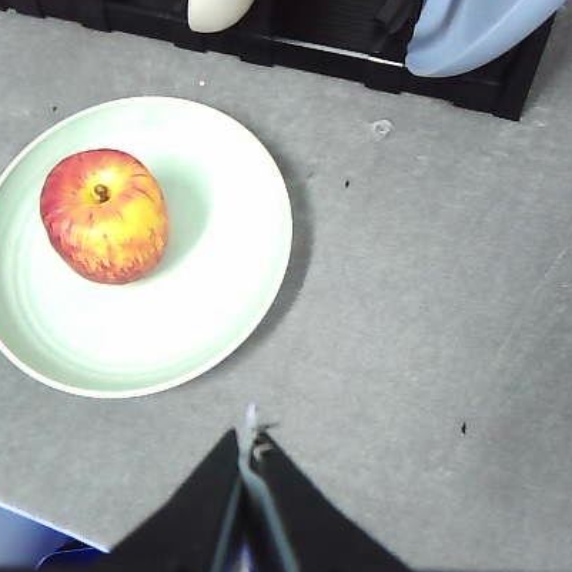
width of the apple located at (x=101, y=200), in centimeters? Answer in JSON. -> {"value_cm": 6.5}
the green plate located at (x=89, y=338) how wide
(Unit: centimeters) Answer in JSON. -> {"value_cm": 19.9}
